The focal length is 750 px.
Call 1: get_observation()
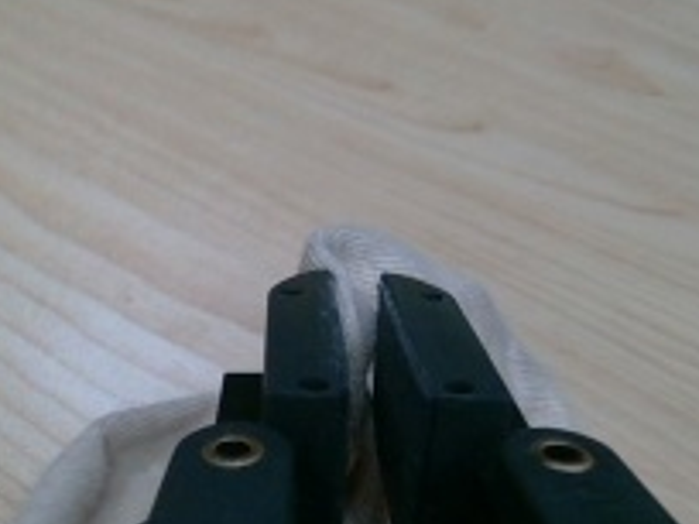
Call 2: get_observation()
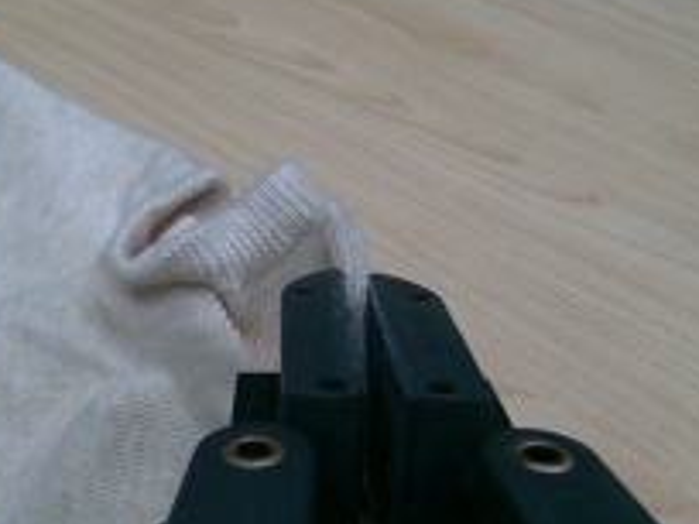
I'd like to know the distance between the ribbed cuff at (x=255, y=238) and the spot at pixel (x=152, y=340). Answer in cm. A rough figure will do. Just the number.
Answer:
2
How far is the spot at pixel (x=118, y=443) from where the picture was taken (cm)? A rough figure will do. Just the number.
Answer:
10
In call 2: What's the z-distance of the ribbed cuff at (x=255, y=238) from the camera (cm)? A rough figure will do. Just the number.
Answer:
10
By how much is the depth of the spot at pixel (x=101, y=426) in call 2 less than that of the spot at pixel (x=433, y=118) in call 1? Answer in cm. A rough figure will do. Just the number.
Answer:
15
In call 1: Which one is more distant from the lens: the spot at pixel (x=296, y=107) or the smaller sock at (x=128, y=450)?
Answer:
spot at pixel (x=296, y=107)
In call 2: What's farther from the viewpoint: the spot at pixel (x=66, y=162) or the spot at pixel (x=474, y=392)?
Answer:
spot at pixel (x=66, y=162)
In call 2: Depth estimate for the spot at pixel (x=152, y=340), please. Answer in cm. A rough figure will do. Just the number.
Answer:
11
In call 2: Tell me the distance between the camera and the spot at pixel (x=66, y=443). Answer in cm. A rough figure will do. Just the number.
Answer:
10
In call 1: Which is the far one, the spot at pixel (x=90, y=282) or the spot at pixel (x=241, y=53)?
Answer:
spot at pixel (x=241, y=53)
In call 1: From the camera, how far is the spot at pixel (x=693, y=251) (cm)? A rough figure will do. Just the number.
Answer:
22
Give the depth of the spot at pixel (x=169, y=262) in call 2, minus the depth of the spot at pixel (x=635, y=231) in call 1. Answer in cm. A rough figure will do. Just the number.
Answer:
-12
